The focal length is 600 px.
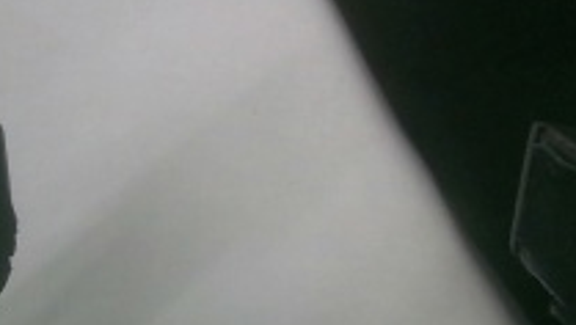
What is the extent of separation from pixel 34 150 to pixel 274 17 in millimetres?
82

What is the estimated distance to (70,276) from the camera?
5.34 inches

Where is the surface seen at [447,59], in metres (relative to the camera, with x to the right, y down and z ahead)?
(0.048, -0.032, 0.192)

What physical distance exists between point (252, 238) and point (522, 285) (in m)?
0.074

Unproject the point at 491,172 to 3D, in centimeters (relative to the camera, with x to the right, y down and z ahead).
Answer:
(5.7, 0.2, 18.3)

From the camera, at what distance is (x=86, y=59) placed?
15.7cm

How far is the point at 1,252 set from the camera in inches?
3.40

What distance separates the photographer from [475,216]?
0.580 feet

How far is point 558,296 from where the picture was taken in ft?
0.298

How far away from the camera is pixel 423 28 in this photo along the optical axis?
19.3 cm

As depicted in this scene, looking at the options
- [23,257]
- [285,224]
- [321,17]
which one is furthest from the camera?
[321,17]

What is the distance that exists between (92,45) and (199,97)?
0.109ft

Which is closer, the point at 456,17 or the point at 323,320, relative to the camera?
the point at 323,320

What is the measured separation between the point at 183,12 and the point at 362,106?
0.195 ft

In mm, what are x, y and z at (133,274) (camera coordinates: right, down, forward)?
(-37, 26, 141)

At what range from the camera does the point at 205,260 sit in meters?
0.148

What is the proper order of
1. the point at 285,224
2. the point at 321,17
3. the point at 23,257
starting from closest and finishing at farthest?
the point at 23,257, the point at 285,224, the point at 321,17

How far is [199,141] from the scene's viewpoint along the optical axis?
15.9 centimetres

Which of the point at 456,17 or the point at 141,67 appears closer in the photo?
the point at 141,67

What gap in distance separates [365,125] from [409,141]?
0.014 meters

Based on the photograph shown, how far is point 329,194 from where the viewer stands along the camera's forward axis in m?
0.165

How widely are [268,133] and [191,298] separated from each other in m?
0.050

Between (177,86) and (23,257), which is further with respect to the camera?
(177,86)
